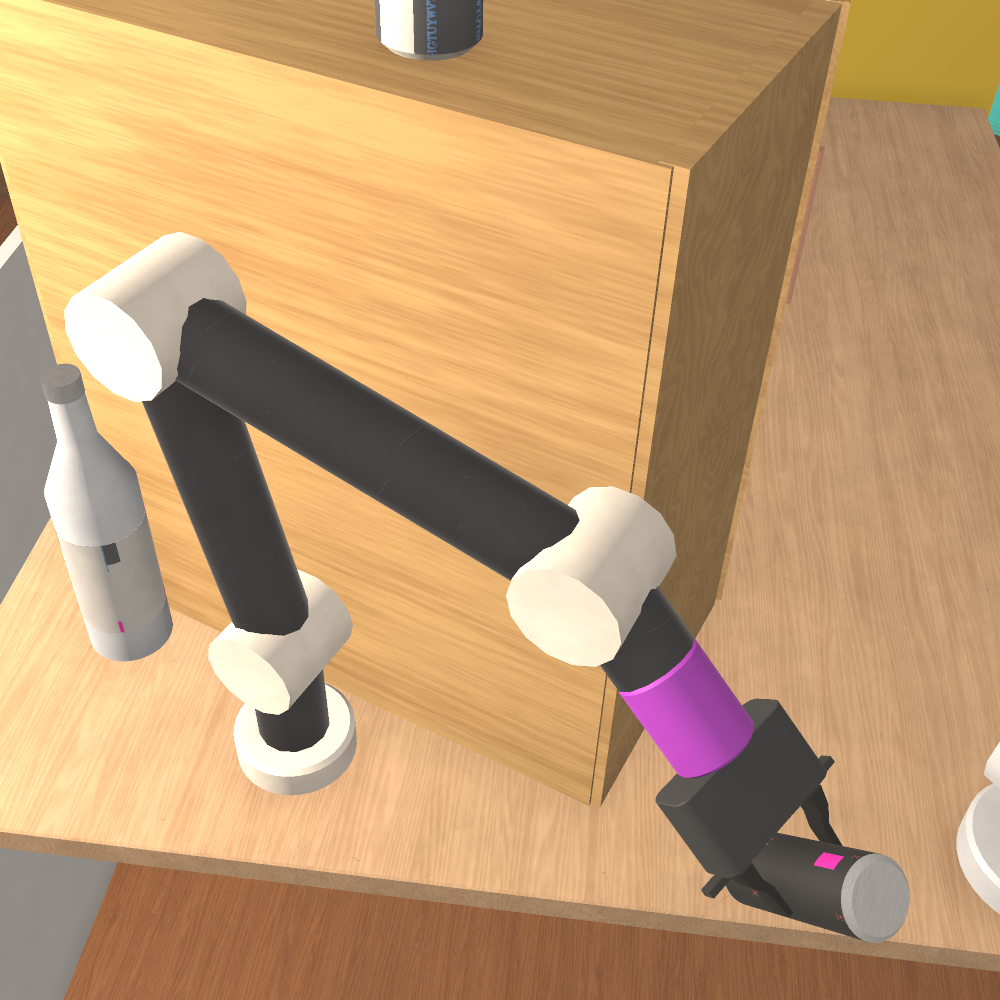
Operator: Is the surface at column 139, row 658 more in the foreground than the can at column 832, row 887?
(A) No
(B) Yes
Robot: A
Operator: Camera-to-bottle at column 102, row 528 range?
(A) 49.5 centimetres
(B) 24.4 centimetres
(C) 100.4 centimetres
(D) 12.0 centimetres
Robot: C
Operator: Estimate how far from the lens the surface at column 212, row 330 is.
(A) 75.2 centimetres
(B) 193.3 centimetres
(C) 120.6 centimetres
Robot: A
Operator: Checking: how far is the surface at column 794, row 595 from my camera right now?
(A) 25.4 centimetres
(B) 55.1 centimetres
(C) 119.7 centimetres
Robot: C
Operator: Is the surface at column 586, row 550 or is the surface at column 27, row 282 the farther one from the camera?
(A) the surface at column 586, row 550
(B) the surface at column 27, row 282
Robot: B
